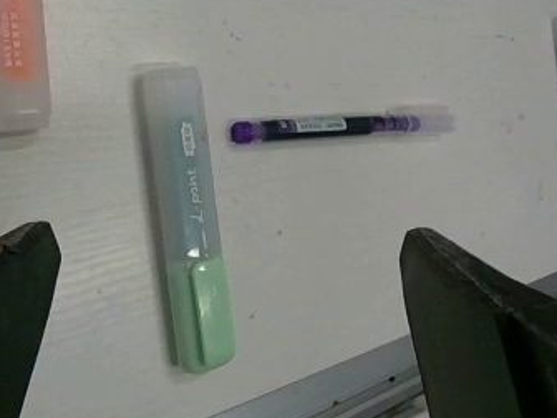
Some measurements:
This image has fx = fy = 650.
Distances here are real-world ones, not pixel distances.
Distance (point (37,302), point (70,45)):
4.6 inches
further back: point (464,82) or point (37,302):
Point (464,82)
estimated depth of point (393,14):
13.0 inches
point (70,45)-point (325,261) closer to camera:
Point (70,45)
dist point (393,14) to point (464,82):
2.7 inches
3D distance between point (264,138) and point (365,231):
3.2 inches
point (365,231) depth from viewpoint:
12.8 inches
